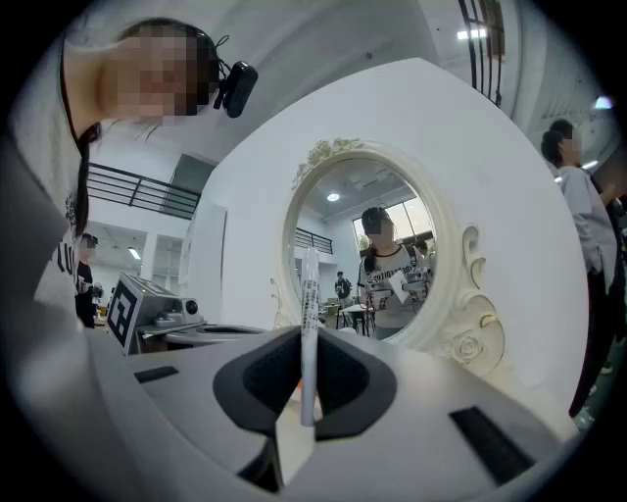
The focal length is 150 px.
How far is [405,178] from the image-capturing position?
1.041ft

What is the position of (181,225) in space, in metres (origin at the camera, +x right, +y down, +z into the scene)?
(-2.939, -0.566, 2.613)

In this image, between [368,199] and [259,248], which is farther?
[259,248]

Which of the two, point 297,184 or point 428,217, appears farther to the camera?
point 297,184

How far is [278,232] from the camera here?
548 mm

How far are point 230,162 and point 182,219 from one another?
227.4 cm

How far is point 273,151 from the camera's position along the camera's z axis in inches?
31.50

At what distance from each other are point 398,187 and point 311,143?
45.7 cm

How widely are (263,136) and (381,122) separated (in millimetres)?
1060

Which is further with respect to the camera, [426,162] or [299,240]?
[299,240]

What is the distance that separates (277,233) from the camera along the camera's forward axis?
55.2cm

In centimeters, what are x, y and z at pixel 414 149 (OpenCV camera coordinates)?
(25.4, -25.5, 28.8)

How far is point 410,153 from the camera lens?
29.1 centimetres

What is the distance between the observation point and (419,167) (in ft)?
0.895

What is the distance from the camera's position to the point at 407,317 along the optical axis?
10.91 inches

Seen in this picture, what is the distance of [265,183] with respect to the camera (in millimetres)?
774

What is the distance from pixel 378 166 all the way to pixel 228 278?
99.7 centimetres

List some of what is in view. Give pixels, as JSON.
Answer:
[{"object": "packet", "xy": [310, 294]}]
